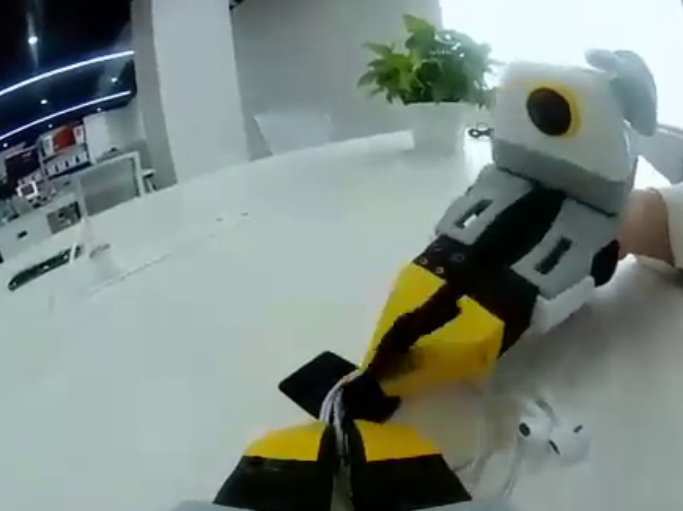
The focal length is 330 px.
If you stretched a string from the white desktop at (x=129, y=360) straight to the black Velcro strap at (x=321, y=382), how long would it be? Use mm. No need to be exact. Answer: 128
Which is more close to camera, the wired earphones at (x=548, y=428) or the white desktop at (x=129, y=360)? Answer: wired earphones
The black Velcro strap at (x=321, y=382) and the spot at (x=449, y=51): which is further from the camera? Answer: spot at (x=449, y=51)
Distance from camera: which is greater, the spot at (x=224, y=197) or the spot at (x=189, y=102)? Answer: spot at (x=189, y=102)
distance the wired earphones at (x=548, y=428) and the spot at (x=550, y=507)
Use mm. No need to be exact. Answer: 36
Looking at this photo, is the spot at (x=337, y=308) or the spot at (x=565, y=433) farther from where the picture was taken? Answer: spot at (x=337, y=308)
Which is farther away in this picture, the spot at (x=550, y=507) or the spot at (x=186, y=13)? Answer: spot at (x=186, y=13)
